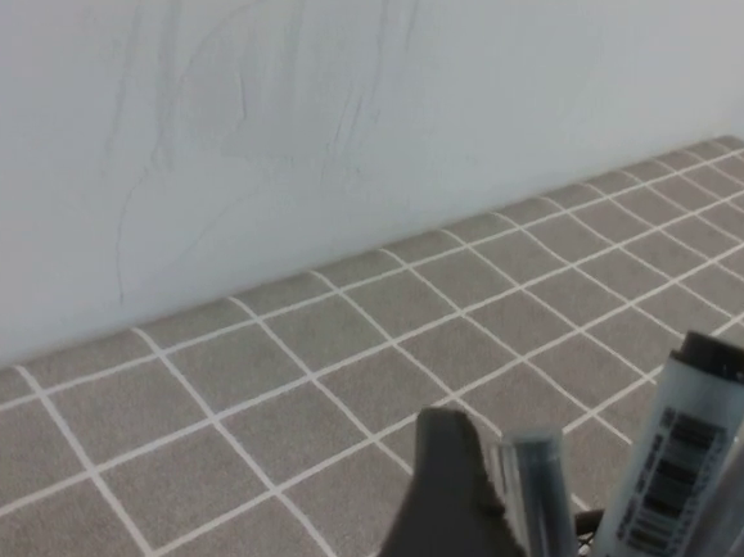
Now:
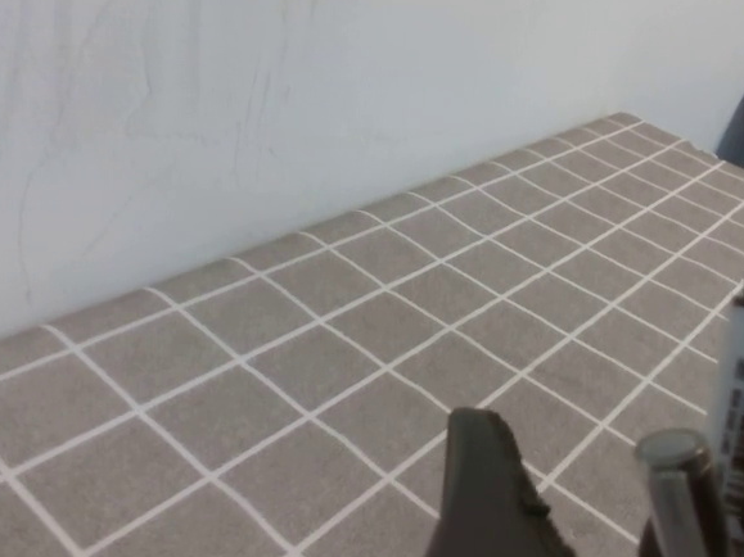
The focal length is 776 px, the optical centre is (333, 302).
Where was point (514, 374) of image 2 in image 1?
[584, 412]
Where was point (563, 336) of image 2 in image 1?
[639, 376]
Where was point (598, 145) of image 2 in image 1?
[700, 171]
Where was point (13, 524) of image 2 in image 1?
[93, 519]
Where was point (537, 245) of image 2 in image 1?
[623, 277]
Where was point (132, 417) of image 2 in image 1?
[207, 425]
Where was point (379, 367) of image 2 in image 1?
[446, 394]
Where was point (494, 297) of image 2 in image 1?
[571, 329]
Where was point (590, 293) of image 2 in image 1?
[673, 331]
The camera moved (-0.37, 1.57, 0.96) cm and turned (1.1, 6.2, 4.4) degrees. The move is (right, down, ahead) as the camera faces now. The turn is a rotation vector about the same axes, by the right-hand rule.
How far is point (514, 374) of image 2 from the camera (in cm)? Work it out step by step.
Match in image 1: (584, 412)
Lens distortion: small
Corrected for the turn = (584, 412) rotated by (-1.1, -6.2, -4.4) degrees = (503, 408)
Disparity in y = 408 − 374 = 34 px
Pixels from centre = 408 − 302 = 106 px
Depth = (focal length × move down − pixels from centre × move ahead) / disparity = (776 × 1.57 − 106 × 0.96) / 34 = (1218.32 − 101.76) / 34 = 1116.56 / 34 = 32.8 cm
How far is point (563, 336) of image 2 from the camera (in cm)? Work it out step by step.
Match in image 1: (639, 376)
Lens distortion: small
Corrected for the turn = (639, 376) rotated by (-1.1, -6.2, -4.4) degrees = (551, 368)
Disparity in y = 368 − 336 = 32 px
Pixels from centre = 368 − 302 = 66 px
Depth = (focal length × move down − pixels from centre × move ahead) / disparity = (776 × 1.57 − 66 × 0.96) / 32 = (1218.32 − 63.36) / 32 = 1154.96 / 32 = 36.1 cm
